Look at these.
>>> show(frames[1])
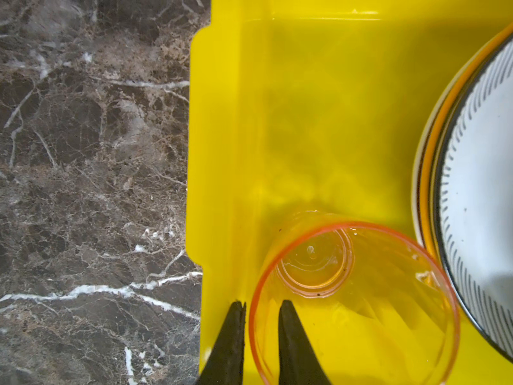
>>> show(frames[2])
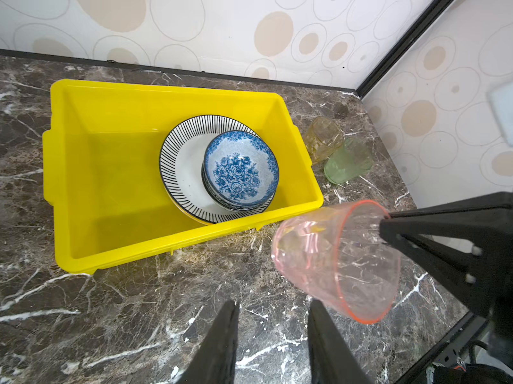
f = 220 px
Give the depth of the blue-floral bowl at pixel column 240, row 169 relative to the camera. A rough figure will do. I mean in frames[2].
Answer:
Maybe 37 cm.
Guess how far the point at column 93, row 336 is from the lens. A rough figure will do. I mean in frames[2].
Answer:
Looks like 29 cm.
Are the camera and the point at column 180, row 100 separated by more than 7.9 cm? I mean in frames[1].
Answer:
yes
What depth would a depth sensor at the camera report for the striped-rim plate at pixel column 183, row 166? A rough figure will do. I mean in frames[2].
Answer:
Estimated at 38 cm.
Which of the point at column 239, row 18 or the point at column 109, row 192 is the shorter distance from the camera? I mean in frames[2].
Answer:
Closer: the point at column 109, row 192
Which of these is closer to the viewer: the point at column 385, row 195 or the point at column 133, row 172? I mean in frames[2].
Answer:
It looks like the point at column 133, row 172 is nearer.
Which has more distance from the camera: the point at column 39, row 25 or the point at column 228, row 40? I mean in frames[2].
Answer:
That would be the point at column 228, row 40.
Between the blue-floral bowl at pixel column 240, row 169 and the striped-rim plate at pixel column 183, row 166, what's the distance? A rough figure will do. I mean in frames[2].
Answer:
It comes to 10 cm.
